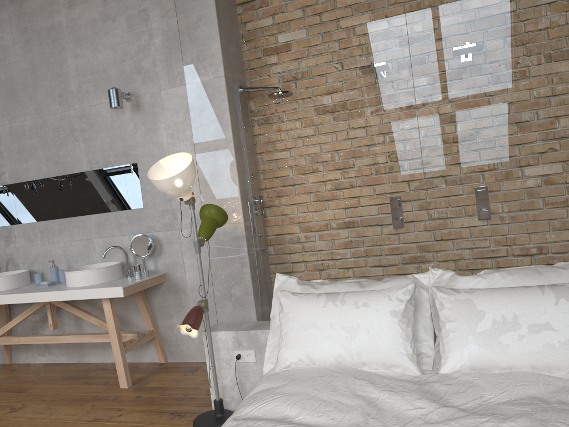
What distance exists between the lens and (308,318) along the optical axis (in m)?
2.43

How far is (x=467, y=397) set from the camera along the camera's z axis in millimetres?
1941

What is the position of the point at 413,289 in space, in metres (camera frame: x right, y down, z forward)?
(0.62, 0.37, 2.37)

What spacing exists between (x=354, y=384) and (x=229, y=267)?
1.32 meters

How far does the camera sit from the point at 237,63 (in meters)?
3.06

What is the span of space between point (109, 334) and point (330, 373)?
213 centimetres

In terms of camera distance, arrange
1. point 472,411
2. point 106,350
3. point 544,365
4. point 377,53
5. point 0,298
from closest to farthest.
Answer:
point 472,411
point 544,365
point 377,53
point 0,298
point 106,350

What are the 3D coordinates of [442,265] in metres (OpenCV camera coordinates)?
(0.88, 0.29, 2.76)

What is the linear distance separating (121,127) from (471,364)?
3.24 meters

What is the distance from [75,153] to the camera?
4295mm

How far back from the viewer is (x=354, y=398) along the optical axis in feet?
6.60

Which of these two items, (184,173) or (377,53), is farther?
(377,53)

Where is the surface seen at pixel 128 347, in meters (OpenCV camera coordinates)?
(-1.20, 1.03, 3.79)

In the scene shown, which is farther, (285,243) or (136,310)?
(136,310)

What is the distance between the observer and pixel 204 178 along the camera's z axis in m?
3.20

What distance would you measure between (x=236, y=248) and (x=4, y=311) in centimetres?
282

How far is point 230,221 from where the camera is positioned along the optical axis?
3161 mm

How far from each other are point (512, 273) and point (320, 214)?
3.61ft

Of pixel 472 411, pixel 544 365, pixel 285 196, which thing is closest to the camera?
pixel 472 411

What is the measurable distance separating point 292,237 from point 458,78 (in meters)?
1.31

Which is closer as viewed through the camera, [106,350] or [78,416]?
[78,416]

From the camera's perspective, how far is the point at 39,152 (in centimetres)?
442

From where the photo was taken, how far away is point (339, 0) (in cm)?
283
